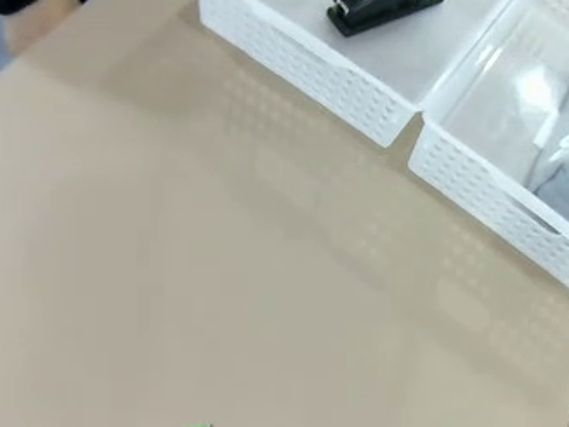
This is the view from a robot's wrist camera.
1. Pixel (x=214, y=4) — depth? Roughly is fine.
Roughly 48 cm
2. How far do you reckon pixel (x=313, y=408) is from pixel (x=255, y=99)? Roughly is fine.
Roughly 24 cm
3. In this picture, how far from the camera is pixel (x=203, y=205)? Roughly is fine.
Roughly 46 cm
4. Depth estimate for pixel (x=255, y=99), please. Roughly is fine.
Roughly 50 cm
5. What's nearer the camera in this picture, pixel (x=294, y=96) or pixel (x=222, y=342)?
Pixel (x=222, y=342)
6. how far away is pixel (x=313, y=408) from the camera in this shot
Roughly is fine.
Roughly 40 cm
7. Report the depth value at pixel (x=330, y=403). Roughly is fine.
Roughly 41 cm
